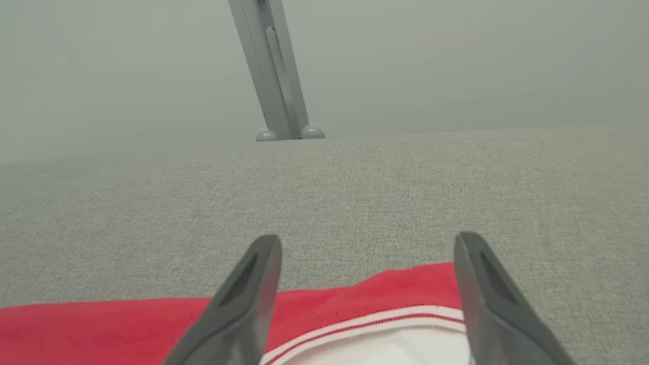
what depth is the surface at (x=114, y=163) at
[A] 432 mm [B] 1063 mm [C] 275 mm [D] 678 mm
A
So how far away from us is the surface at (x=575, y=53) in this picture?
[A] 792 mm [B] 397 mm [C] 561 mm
C
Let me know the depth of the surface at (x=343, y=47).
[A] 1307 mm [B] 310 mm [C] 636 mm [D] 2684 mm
C
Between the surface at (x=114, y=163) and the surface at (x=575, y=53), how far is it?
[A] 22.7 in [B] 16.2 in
A
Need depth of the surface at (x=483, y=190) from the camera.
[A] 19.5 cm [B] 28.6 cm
B
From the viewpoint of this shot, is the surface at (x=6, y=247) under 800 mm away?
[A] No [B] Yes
B
